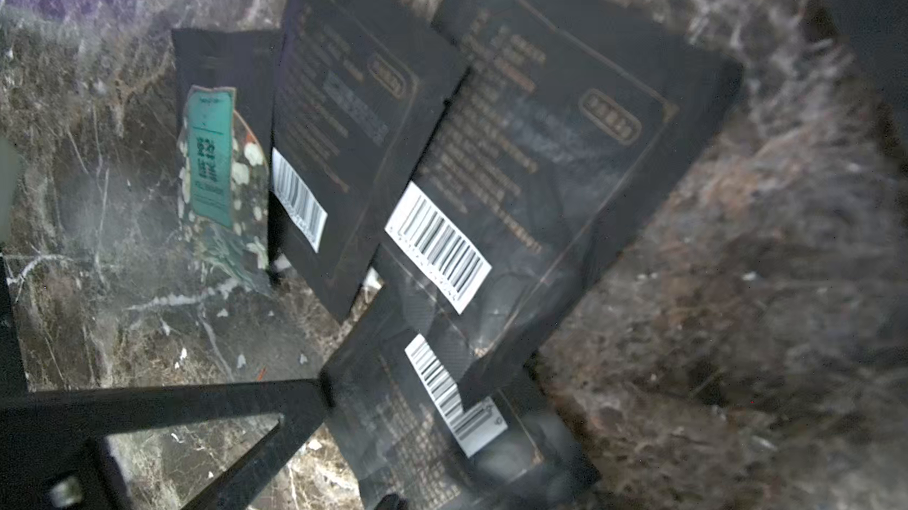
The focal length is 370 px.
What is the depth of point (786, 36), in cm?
6.7
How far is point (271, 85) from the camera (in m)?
0.127
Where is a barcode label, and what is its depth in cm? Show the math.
Pixel: (474, 426)
Opposite edges: (417, 335), (488, 442)
Span in pixels = sqrt((488 - 417)**2 + (442 - 335)**2) = 128 px
True span ~ 3.6 cm
Depth = focal length * true span / span in pixels = 370 * 3.6 / 128 = 10.4 cm
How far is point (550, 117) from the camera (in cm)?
8.7
